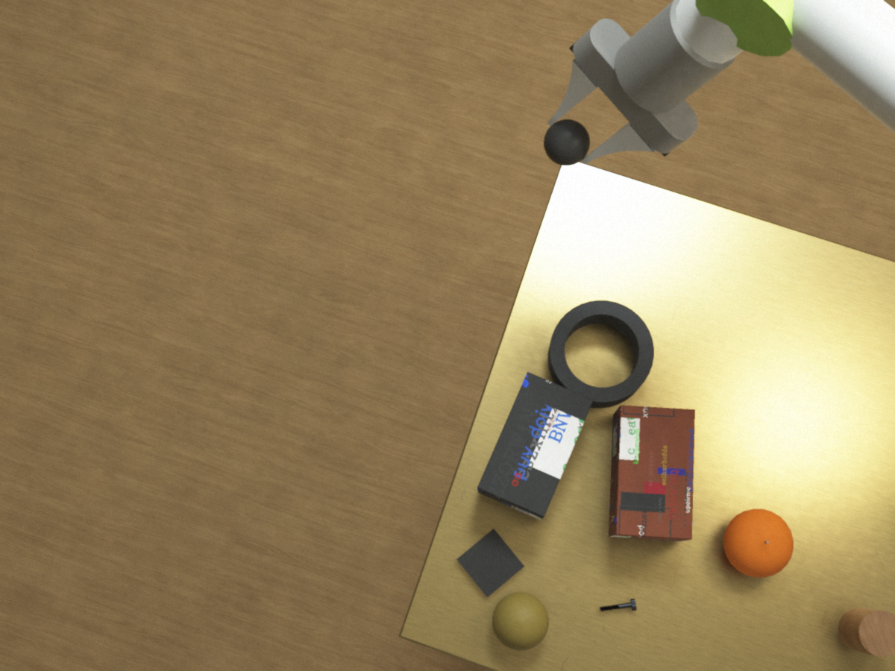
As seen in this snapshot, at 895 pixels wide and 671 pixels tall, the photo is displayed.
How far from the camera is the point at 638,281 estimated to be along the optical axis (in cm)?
128.3

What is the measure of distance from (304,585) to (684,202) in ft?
3.784

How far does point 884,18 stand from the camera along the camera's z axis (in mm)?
767

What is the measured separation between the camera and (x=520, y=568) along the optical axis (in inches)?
48.12

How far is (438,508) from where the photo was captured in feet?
7.093

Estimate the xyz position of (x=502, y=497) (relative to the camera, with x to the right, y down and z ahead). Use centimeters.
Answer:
(5.4, 15.8, 116.9)

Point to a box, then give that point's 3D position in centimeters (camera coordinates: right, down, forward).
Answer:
(535, 446), at (8.6, 10.9, 117.7)

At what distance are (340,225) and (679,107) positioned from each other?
1375 mm

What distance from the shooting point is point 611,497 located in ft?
4.024

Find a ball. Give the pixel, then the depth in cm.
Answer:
(567, 142), 101.2 cm

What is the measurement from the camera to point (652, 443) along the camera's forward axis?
3.855ft

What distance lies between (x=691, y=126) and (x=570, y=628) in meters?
0.539

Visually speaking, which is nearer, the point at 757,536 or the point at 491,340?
the point at 757,536

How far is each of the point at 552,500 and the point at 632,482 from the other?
107mm

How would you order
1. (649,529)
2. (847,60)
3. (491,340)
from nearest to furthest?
1. (847,60)
2. (649,529)
3. (491,340)

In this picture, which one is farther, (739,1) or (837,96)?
(837,96)

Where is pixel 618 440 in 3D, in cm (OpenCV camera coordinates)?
(16.9, 10.4, 118.3)

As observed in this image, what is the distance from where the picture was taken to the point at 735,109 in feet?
7.496

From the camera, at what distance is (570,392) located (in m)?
1.186
